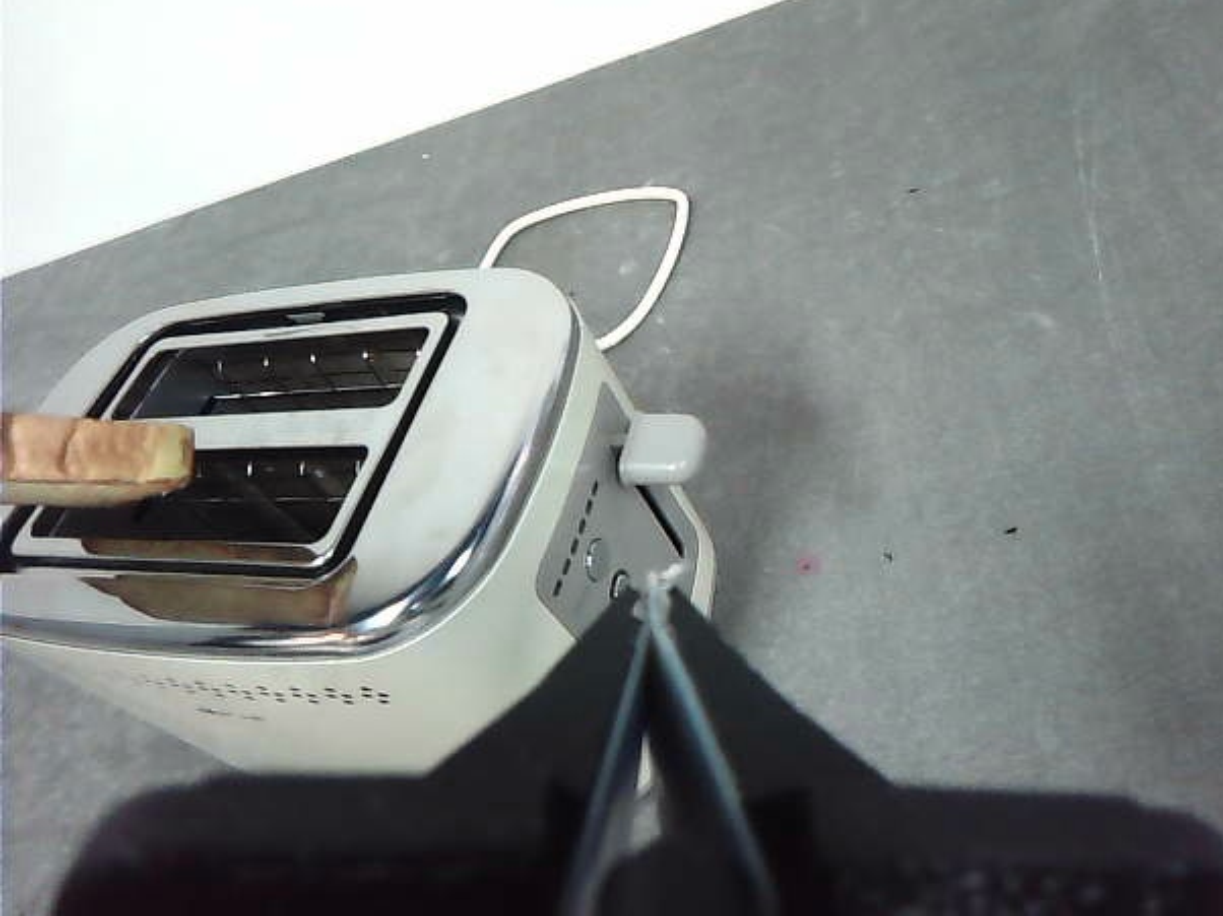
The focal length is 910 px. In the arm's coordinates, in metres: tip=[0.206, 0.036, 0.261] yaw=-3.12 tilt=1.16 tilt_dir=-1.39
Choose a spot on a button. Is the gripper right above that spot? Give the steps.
Button: pixel (596, 559)
Spot straight below the gripper: below the picture
Gap right in the picture ≈ -0.068 m
Gap up in the picture ≈ 0.103 m
Picture right, in the arm's axes = (cos(yaw), sin(yaw)) = (cos(-3.12), sin(-3.12)) = (-1.000, -0.022)
Picture up, in the arm's axes = (-sin(yaw), cos(yaw)) = (0.022, -1.000)
Move = gap right * picture right + gap up * picture up = -0.068 * (-1.000, -0.022) + 0.103 * (0.022, -1.000) = (0.070, -0.102) m
Goal = tip + move = (0.206, 0.036) + (0.070, -0.102) = (0.276, -0.066) m
Distance to move = sqrt(0.070^2 + (-0.102)^2) = 0.124 m
Lined up (within 0.02 m)? 0.124 >= 0.02, so no
